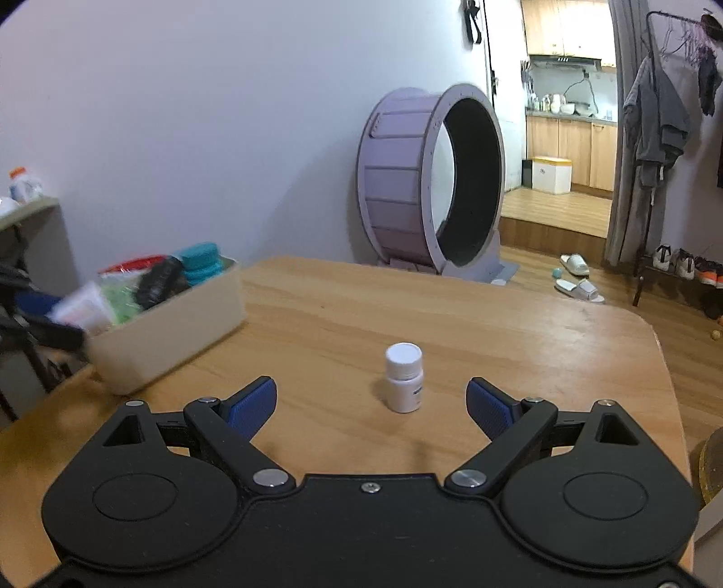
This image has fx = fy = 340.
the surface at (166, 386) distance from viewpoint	27.5 cm
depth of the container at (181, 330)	29.2 cm
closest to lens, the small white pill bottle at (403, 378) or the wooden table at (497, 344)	the small white pill bottle
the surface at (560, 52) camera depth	234.3 cm
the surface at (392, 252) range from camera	133.0 cm
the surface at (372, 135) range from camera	111.6 cm
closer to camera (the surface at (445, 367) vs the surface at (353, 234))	the surface at (445, 367)
